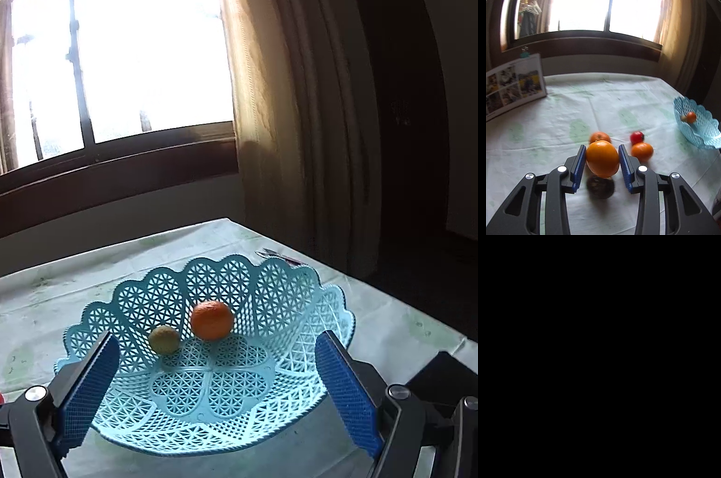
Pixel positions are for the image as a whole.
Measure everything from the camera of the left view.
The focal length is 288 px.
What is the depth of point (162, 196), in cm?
80.8
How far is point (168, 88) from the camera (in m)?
0.823
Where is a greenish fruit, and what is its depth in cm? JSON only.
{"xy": [165, 339], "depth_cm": 23.9}
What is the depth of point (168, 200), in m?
0.817
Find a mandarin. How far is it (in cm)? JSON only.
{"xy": [212, 320], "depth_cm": 24.4}
